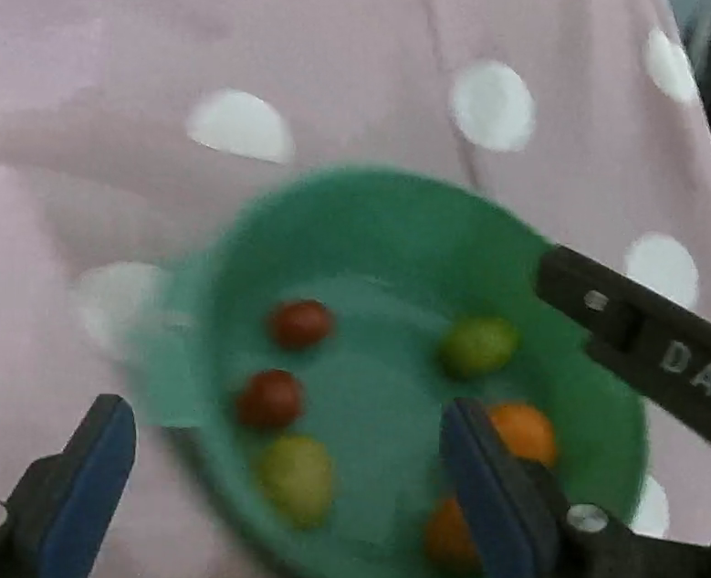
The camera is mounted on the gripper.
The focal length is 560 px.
Prompt: Kindly provide the distance between the green bowl at 367,224 and the surface at 1,134. Use millimeters. Tell me briefly.
Response: Close to 223 mm.

Prompt: Which is the more distant of the surface at 609,344 and the surface at 460,359? Answer in a sentence.
Response: The surface at 460,359 is further away.

Prompt: Taking depth into account, what's the distance between the surface at 297,467 and the surface at 318,389? Use millimeters. Tell me briefly.
Response: Looks like 64 mm.

